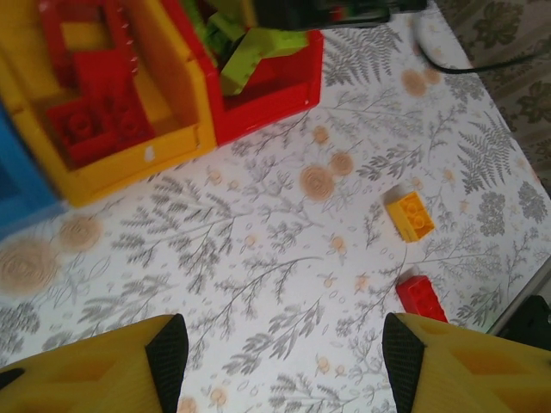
> How far from the camera would you say the orange lego near (411, 219) is?
368 millimetres
> Width across the orange lego near (411, 219), please.
38 millimetres
> please estimate depth for the blue bin near (27, 200)
200 millimetres
